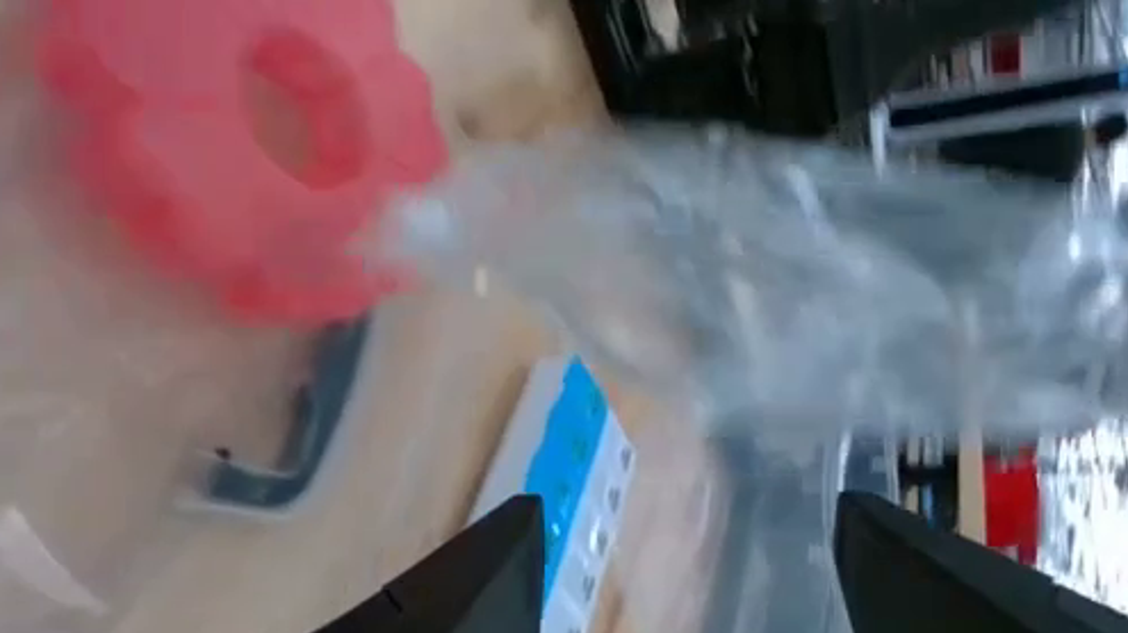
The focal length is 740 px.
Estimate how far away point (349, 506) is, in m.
0.274
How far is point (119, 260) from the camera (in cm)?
20.2
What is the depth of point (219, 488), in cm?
22.8
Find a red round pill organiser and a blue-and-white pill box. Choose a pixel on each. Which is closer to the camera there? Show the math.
Red round pill organiser: pixel (240, 224), depth: about 20.2 cm
Blue-and-white pill box: pixel (564, 458), depth: about 36.2 cm
Compare the depths: 20.2 < 36.2
Closer to the camera: red round pill organiser
